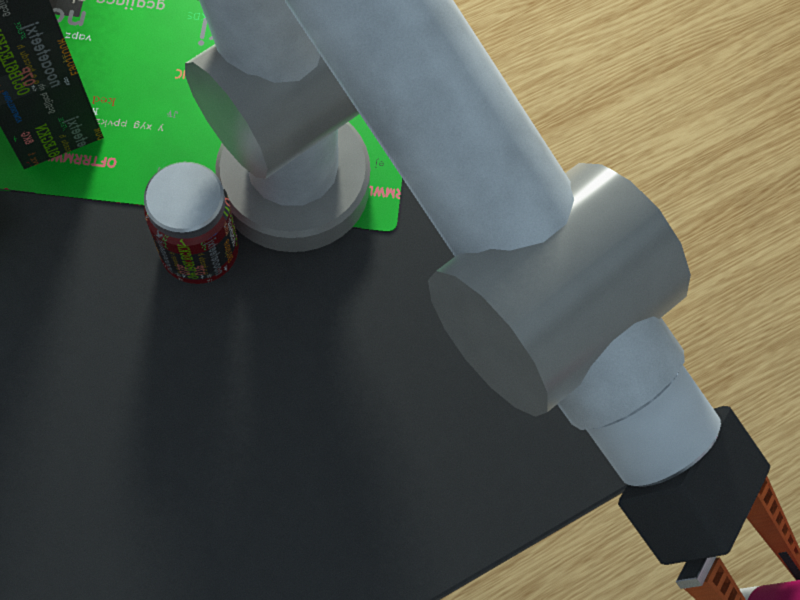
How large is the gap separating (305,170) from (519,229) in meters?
0.317

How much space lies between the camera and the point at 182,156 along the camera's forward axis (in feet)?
3.156

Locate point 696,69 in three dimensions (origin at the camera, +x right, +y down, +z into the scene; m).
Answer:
(0.516, -0.401, 1.955)

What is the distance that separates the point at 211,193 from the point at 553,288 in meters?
0.357

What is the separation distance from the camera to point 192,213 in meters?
0.834

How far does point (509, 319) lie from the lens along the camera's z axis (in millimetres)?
562

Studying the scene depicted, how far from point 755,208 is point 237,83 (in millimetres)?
1306

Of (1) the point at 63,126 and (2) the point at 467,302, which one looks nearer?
(2) the point at 467,302

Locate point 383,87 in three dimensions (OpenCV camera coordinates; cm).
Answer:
(-0.8, -10.9, 57.6)

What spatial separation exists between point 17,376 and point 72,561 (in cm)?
15.5

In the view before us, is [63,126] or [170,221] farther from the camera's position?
[63,126]

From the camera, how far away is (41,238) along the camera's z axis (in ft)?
3.051

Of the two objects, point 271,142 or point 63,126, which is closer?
point 271,142

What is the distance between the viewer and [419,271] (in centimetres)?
93.3

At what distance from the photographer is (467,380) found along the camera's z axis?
899 mm

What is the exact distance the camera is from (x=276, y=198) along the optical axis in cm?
90.2

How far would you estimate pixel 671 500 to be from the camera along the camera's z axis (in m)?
0.605
